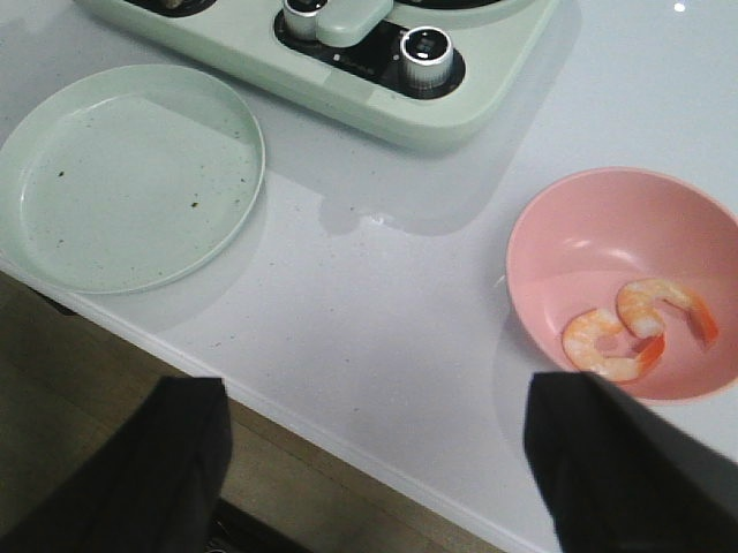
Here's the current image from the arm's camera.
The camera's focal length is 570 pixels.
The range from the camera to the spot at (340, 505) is 1.037 m.
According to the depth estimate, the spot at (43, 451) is 1.099 m from the camera.
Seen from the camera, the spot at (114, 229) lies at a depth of 0.382 m.
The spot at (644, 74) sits 0.433 m from the camera.
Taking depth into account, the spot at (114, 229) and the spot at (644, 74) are 0.400 m apart.
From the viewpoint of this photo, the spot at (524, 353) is 0.342 m away.
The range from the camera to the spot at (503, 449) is 0.318 m.
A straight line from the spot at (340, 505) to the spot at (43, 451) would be 0.582 m long.
